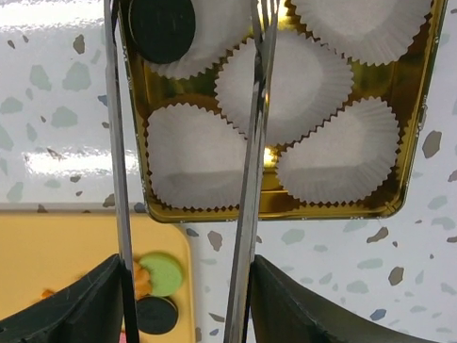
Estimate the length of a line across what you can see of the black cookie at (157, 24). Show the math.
True size ≈ 4.0 cm
Edge pixels: (128, 24), (195, 24)
Size in pixels = 195 - 128 = 67 px
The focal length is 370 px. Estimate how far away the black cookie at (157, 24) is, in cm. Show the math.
Depth = focal length · true size / size in pixels = 370 · 4.0 / 67 = 22.1 cm
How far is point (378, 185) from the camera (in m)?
0.25
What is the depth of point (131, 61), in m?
0.22
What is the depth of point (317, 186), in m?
0.27
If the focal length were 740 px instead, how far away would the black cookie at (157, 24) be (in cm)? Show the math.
Depth = focal length · true size / size in pixels = 740 · 4.0 / 67 = 44.2 cm
